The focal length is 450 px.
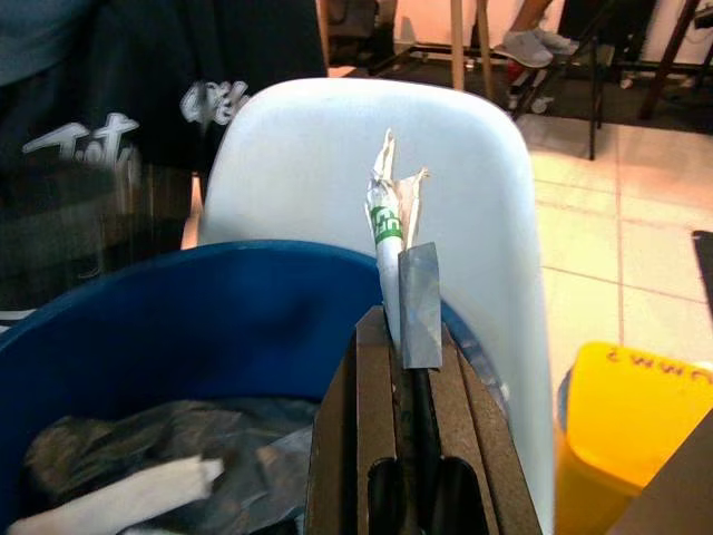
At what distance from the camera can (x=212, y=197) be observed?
1.389 ft

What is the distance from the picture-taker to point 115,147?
1.287ft

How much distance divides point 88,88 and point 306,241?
21.5 cm

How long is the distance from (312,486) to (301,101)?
376mm

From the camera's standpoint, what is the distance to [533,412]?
0.310 meters

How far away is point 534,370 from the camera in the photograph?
12.40 inches

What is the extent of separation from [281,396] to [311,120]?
0.249 metres

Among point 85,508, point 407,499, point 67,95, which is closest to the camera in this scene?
point 407,499

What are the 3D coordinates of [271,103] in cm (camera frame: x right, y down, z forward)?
(-7.7, -14.0, 40.0)

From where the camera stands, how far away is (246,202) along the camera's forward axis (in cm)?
42.3

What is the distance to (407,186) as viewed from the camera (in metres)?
0.117

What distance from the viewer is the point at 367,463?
6.5 cm

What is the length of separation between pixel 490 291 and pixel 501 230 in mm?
46

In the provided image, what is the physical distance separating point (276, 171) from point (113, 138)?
141mm

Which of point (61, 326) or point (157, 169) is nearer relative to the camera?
point (61, 326)

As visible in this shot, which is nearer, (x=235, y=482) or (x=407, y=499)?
(x=407, y=499)

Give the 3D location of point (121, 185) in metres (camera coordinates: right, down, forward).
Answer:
(-0.215, -0.069, 0.410)

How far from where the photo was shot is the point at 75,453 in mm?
299

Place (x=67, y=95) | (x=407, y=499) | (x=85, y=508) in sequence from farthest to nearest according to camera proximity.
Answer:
(x=67, y=95) → (x=85, y=508) → (x=407, y=499)

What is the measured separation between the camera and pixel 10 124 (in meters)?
0.361

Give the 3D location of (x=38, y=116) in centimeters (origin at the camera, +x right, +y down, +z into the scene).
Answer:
(-25.8, -11.7, 36.4)

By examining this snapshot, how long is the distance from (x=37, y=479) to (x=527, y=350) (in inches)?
12.96

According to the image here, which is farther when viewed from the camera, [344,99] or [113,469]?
[344,99]
